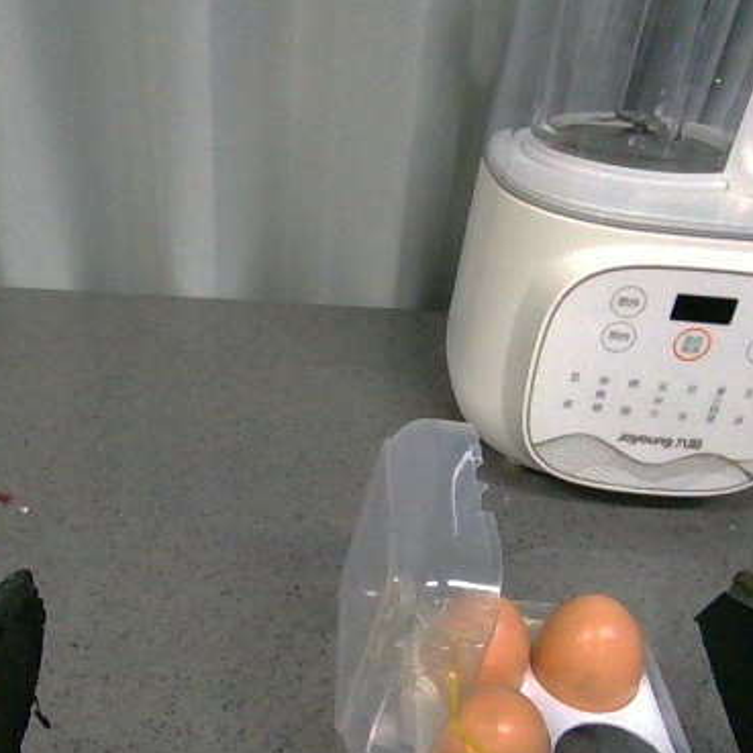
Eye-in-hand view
Operator: If this photo were flipped top-to-bottom, which side of the white blender would the egg near (590, 647) be on: right or left?
Robot: Left
Operator: If the egg near (590, 647) and the white blender were slid sideways until both sat on one line of sight from the camera, which would be hidden behind the other, the egg near (590, 647) or the white blender?
Robot: The white blender
Operator: Would turning the camera to the right make the egg near (590, 647) drift toward the edge of the frame?
Robot: No
Operator: Suppose a radar at the camera lens pinged once. Would the echo off the white blender arrive before the echo off the egg near (590, 647)?
Robot: No
